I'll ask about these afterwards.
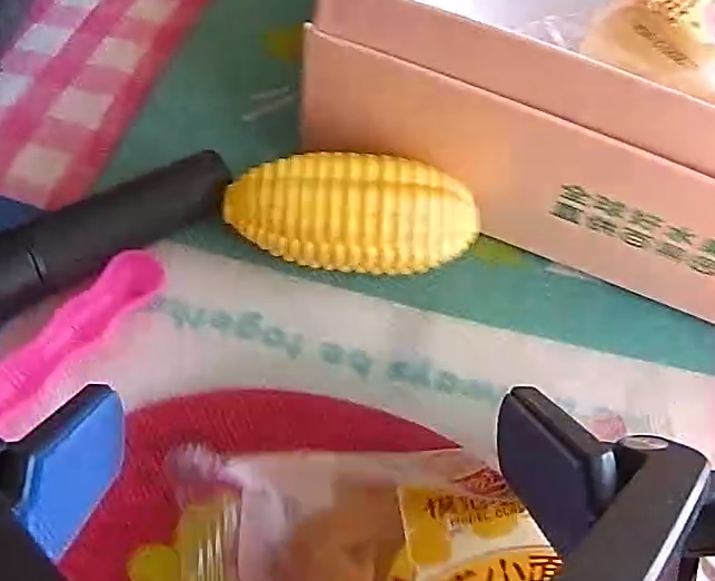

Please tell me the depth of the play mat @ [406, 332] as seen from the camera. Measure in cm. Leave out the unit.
21.8
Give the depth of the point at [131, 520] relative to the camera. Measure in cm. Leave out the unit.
18.1
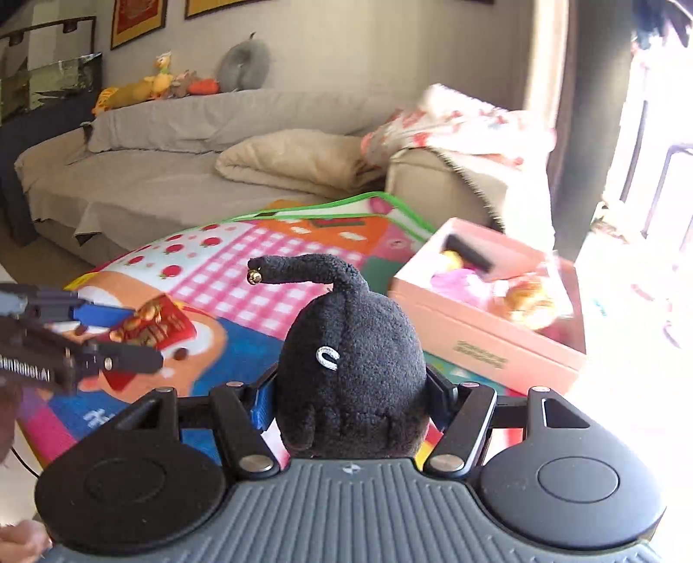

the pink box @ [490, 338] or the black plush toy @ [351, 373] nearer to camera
black plush toy
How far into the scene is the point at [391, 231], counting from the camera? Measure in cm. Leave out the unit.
52.3
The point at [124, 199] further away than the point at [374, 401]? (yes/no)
Yes
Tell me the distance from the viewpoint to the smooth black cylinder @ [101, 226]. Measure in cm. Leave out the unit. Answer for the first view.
20.8
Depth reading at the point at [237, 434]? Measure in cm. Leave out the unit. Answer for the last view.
6.5
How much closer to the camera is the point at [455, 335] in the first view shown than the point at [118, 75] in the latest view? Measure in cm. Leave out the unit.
126.1
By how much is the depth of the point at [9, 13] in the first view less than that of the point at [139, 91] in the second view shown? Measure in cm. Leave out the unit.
113.5
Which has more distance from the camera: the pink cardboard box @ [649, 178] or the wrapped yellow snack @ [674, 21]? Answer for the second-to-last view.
wrapped yellow snack
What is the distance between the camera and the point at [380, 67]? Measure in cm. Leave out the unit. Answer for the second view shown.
111.0
